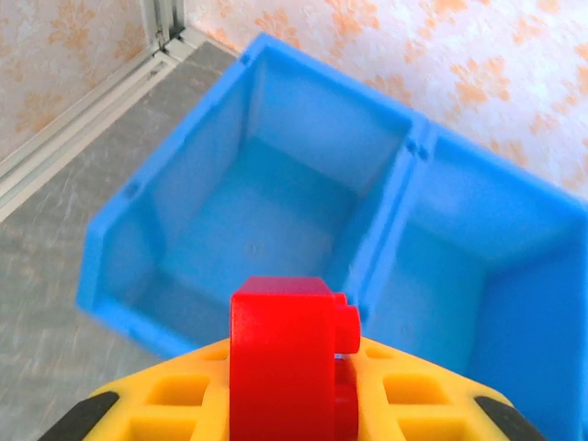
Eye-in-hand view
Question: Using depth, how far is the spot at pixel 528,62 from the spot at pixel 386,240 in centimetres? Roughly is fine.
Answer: Around 23 cm.

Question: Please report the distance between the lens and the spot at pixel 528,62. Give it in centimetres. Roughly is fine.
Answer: Around 31 cm.

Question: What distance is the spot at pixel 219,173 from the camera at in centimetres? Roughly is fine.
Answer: Around 33 cm.

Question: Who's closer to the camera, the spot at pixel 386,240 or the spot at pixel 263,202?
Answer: The spot at pixel 386,240.

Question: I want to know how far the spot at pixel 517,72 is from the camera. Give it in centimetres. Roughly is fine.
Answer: Around 32 cm.

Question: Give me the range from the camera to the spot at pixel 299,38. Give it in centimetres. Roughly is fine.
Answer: Around 40 cm.

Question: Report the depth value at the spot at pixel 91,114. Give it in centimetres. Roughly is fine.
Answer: Around 36 cm.

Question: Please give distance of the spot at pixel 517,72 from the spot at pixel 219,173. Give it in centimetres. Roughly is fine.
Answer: Around 29 cm.

